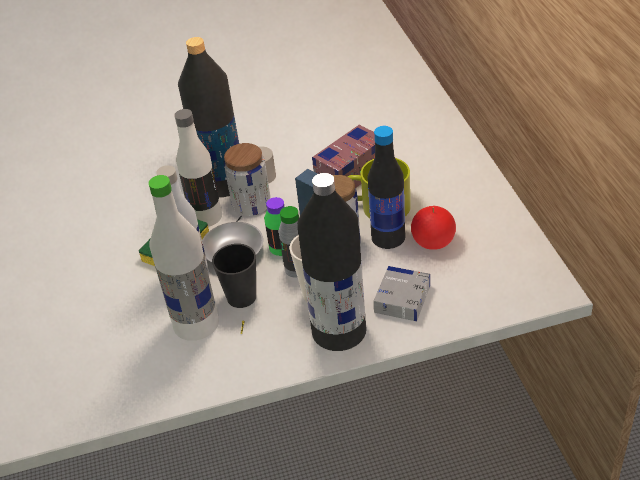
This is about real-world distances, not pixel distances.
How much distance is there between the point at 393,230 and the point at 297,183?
19.1 centimetres

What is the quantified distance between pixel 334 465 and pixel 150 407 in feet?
2.701

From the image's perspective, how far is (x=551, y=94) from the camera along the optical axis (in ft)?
5.508

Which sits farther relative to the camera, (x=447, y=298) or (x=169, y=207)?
(x=447, y=298)

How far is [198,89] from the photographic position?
1585 millimetres

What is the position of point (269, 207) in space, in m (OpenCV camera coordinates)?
(-0.085, -0.055, 1.554)

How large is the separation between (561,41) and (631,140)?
251 millimetres

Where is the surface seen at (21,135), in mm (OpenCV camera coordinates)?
(-632, -221, 1951)

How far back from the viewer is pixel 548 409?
2.108 m

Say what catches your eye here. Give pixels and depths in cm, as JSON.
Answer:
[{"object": "jar", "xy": [247, 179], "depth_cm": 163.3}, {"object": "cup", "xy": [238, 283], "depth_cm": 148.1}]

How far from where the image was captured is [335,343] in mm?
1433

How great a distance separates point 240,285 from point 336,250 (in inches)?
9.75

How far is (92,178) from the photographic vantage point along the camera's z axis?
5.976ft

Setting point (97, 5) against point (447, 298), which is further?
point (97, 5)

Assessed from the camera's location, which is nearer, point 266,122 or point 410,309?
point 410,309

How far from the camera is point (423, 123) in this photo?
1863mm

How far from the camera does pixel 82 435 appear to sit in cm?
136.8

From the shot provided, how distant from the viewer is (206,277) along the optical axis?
4.692 ft
